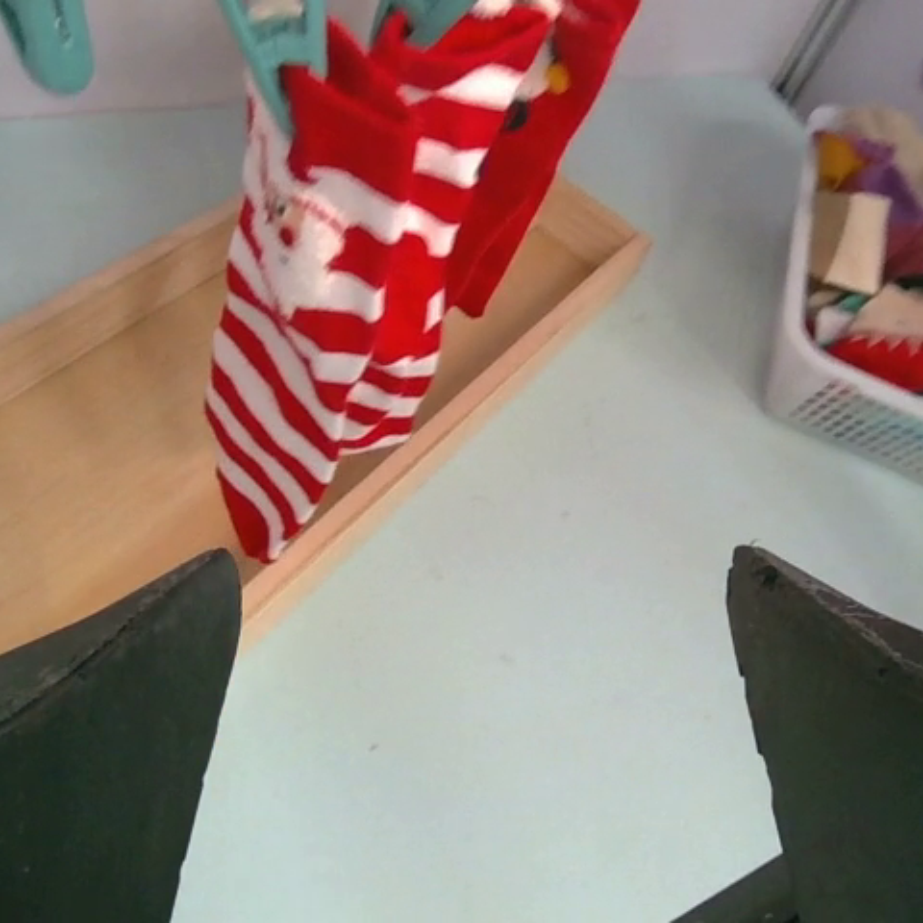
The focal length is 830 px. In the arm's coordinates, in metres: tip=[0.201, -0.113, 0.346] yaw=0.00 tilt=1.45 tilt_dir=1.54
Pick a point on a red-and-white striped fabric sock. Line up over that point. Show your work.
Red-and-white striped fabric sock: pixel (333, 174)
Where the gripper would land: (335, 840)
Error right in the image ~ -0.038 m
Error up in the image ~ 0.135 m
Image right, in the arm's axes = (cos(yaw), sin(yaw)) = (cos(0.00), sin(0.00)) = (1.000, 0.000)
Image up, in the arm's axes = (-sin(yaw), cos(yaw)) = (0.000, 1.000)
Move = error right * image right + error up * image up = -0.038 * (1.000, 0.000) + 0.135 * (0.000, 1.000) = (-0.038, 0.135) m
Goal = tip + move = (0.201, -0.113) + (-0.038, 0.135) = (0.163, 0.022) m
Distance to move = sqrt((-0.038)**2 + 0.135**2) = 0.140 m
Already lined up (within 0.02 m)? 0.140 >= 0.02, so no
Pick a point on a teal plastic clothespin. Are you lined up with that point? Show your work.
Teal plastic clothespin: pixel (281, 39)
Where the gripper would land: (335, 840)
Error right in the image ~ -0.054 m
Error up in the image ~ 0.144 m
Image right, in the arm's axes = (cos(yaw), sin(yaw)) = (cos(0.00), sin(0.00)) = (1.000, 0.000)
Image up, in the arm's axes = (-sin(yaw), cos(yaw)) = (0.000, 1.000)
Move = error right * image right + error up * image up = -0.054 * (1.000, 0.000) + 0.144 * (0.000, 1.000) = (-0.054, 0.144) m
Goal = tip + move = (0.201, -0.113) + (-0.054, 0.144) = (0.147, 0.031) m
Distance to move = sqrt((-0.054)**2 + 0.144**2) = 0.154 m
Lined up (within 0.02 m)? 0.154 >= 0.02, so no
